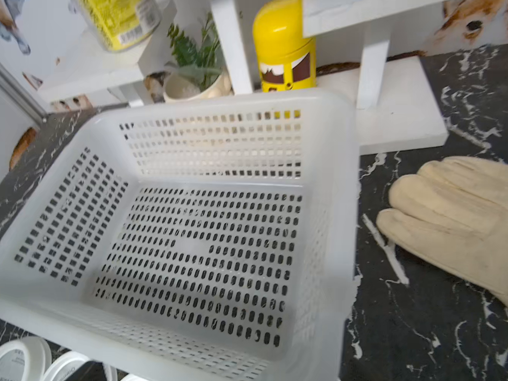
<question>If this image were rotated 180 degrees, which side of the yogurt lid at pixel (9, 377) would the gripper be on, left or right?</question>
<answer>Left.</answer>
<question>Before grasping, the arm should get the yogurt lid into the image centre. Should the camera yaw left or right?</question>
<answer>Left.</answer>
